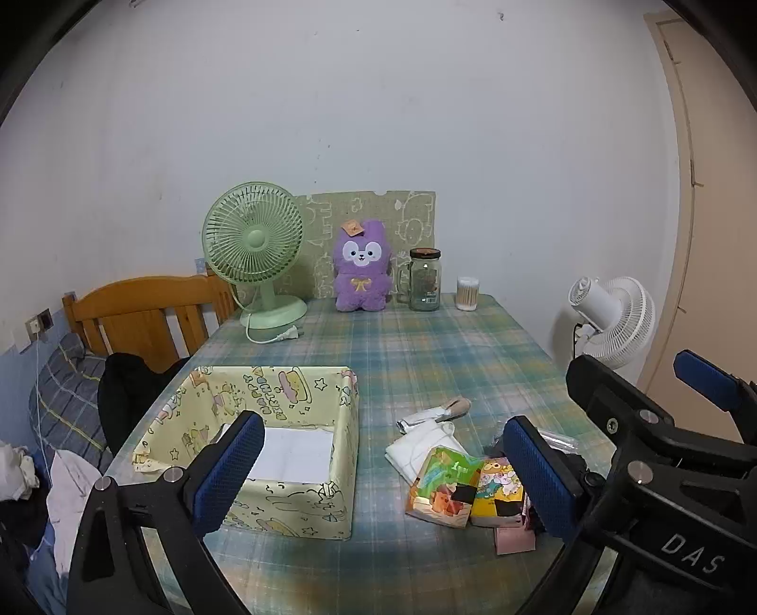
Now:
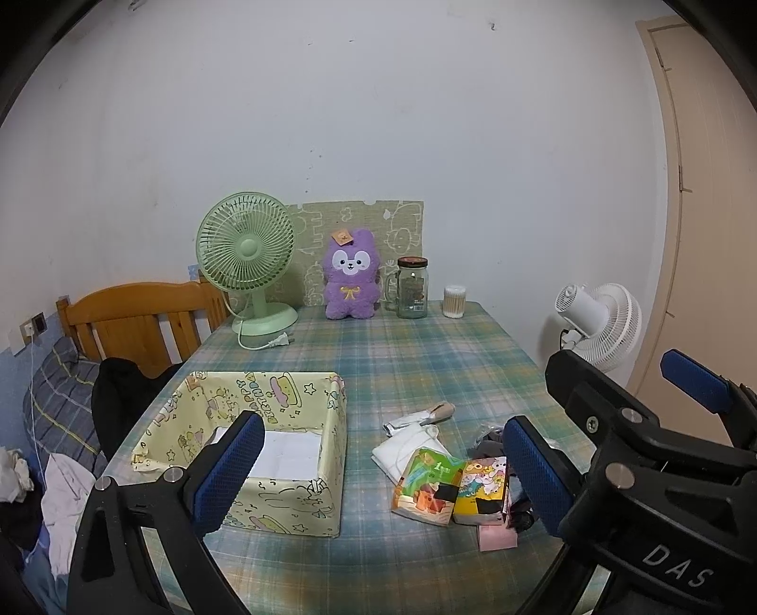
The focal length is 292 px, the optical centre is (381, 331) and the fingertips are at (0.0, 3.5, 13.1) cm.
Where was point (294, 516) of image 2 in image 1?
[303, 519]
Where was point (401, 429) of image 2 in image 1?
[416, 426]
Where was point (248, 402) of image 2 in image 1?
[255, 398]
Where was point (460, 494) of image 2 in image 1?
[478, 495]
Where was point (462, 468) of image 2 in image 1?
[480, 468]
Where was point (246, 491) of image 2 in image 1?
[253, 493]
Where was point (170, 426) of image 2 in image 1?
[173, 423]
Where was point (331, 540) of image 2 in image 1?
[342, 543]
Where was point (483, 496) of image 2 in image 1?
[501, 497]
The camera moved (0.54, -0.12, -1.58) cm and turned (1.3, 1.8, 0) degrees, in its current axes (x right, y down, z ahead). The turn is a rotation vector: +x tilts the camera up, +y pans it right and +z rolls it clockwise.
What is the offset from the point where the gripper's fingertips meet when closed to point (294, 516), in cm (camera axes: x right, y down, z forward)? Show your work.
Match in image 1: (303, 519)
Lens distortion: large, but it mostly cancels out here
With the camera's turn undone = (303, 519) rotated by (-1.3, -1.8, 0) degrees = (292, 530)
Disparity in y = 530 - 516 = 14 px
Pixels from centre = 530 - 331 = 199 px
Depth = (focal length * move down - pixels from centre * move ahead) / disparity = (292 * (-0.12) - 199 * (-1.58)) / 14 = (-35.04 - (-314.42)) / 14 = 279.38 / 14 = 20.0 cm
Right of the camera ~ -7.2 cm
Down from the camera ~ 15.5 cm
Offset = (right, down, depth) - fingertips = (-7.2, 15.5, 20.0) - (0.0, 3.5, 13.1) = (-7.2, 12.0, 6.9) cm
Would closing now pinch that exact spot? no
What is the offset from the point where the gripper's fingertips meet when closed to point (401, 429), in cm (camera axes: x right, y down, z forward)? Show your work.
Match in image 1: (416, 426)
Lens distortion: small
With the camera's turn undone = (416, 426) rotated by (-1.3, -1.8, 0) degrees = (407, 433)
Disparity in x = 407 - 401 = 6 px, too small to triangulate
Estimated depth ~ 34.3 cm
Right of the camera ~ 2.5 cm
Down from the camera ~ 12.1 cm
Offset = (right, down, depth) - fingertips = (2.5, 12.1, 34.3) - (0.0, 3.5, 13.1) = (2.5, 8.6, 21.2) cm
Would closing now pinch that exact spot? no
